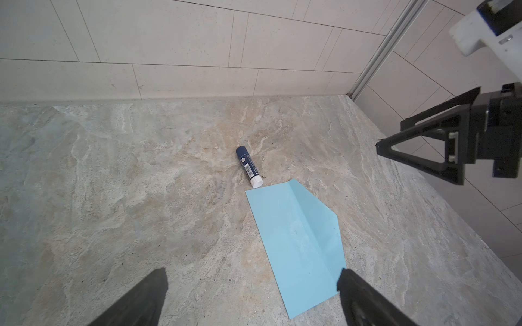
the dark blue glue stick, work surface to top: 2.5 centimetres.
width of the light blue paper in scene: 15.1 centimetres.
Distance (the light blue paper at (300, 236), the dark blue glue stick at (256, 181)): 13.6 centimetres.
